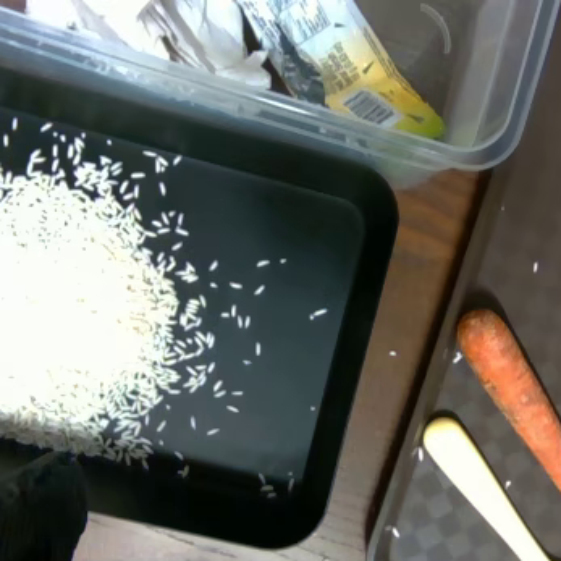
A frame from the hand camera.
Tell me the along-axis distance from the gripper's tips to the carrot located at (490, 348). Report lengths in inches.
6.4
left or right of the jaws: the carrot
right
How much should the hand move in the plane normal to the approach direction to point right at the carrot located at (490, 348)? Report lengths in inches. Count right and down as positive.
3.3, 2.9
